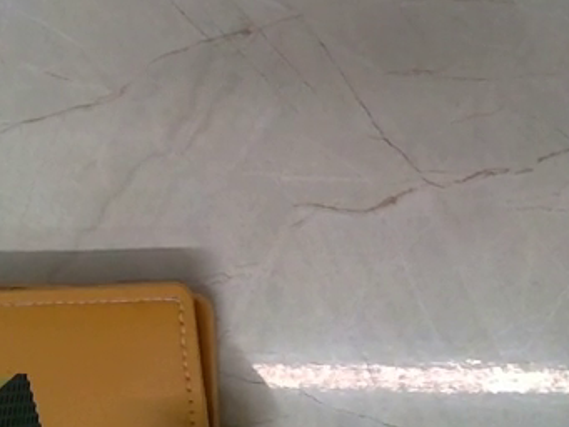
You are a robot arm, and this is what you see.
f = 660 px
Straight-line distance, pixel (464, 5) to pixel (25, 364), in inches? 5.7 in or so.
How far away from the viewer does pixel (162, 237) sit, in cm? Its depth is about 17.5 cm.
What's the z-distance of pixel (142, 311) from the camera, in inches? Roughly 6.6 in.
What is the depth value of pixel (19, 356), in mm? Approximately 177 mm.
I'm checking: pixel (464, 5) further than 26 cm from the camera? No
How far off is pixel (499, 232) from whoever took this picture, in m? It's 0.156 m away.
